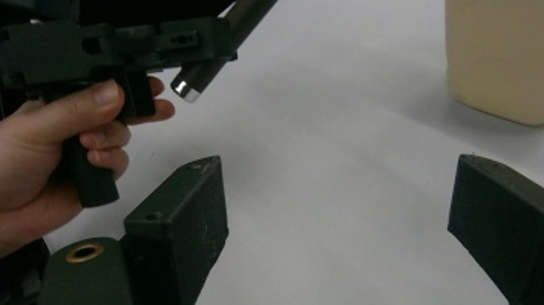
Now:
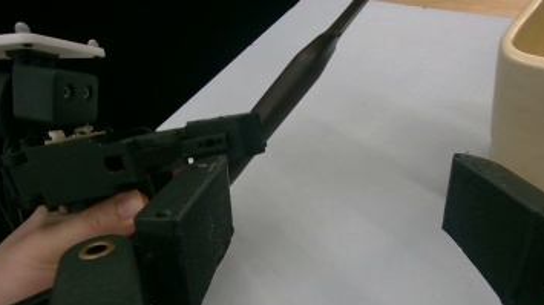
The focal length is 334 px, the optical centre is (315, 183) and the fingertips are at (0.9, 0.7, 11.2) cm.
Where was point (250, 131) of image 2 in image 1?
[220, 32]
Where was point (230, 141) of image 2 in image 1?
[201, 41]
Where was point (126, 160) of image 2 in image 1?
[103, 42]
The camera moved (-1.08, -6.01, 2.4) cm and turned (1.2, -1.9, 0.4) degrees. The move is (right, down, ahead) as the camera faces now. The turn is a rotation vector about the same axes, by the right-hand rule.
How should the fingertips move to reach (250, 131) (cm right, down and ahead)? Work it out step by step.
Match in image 1: (220, 32)
Lens distortion: small
Corrected for the turn = (220, 32) rotated by (-1.2, 1.9, -0.4) degrees = (232, 42)
Parallax in y = 42 - 131 = -89 px
Pixels from centre = 42 - 183 = -141 px
Depth = (focal length · move down - pixels from centre · move ahead) / parallax = (334 · (-6.01) - (-141) · 2.4) / (-89) = (-2007.34 - (-338.4)) / (-89) = -1668.94 / (-89) = 18.8 cm
Right of the camera = (x - centre x) · depth / focal length = (250 - 315) · 18.8 / 334 = -3.7 cm
Down from the camera = (y - centre y) · depth / focal length = (131 - 183) · 18.8 / 334 = -2.9 cm
Offset = (right, down, depth) - fingertips = (-3.7, -2.9, 18.8) - (0.9, 0.7, 11.2) = (-4.6, -3.6, 7.6) cm
Would the fingertips close on that exact spot? no
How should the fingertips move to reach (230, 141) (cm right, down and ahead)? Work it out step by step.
Match in image 1: (201, 41)
Lens distortion: small
Corrected for the turn = (201, 41) rotated by (-1.2, 1.9, -0.4) degrees = (213, 51)
Parallax in y = 51 - 141 = -90 px
Pixels from centre = 51 - 183 = -132 px
Depth = (focal length · move down - pixels from centre · move ahead) / parallax = (334 · (-6.01) - (-132) · 2.4) / (-90) = (-2007.34 - (-316.8)) / (-90) = -1690.54 / (-90) = 18.8 cm
Right of the camera = (x - centre x) · depth / focal length = (230 - 315) · 18.8 / 334 = -4.8 cm
Down from the camera = (y - centre y) · depth / focal length = (141 - 183) · 18.8 / 334 = -2.4 cm
Offset = (right, down, depth) - fingertips = (-4.8, -2.4, 18.8) - (0.9, 0.7, 11.2) = (-5.7, -3.1, 7.6) cm
Would the fingertips close on that exact spot? no
